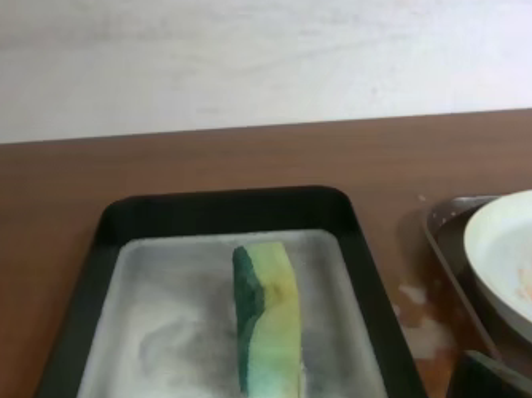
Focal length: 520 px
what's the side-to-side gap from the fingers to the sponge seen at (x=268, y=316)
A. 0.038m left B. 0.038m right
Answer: B.
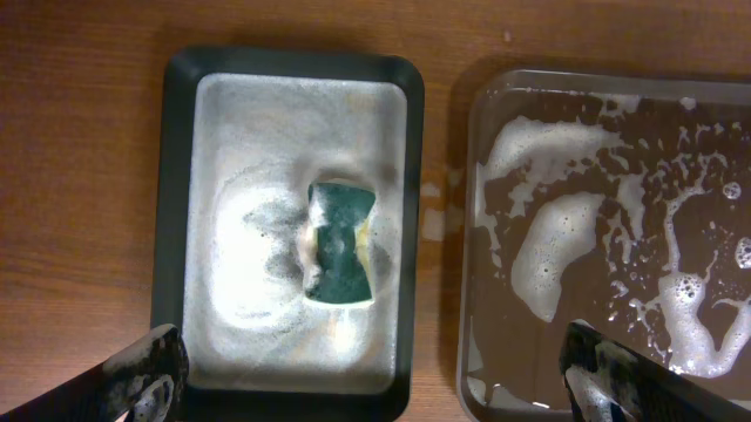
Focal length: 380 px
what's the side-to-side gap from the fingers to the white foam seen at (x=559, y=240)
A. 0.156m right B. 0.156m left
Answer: A.
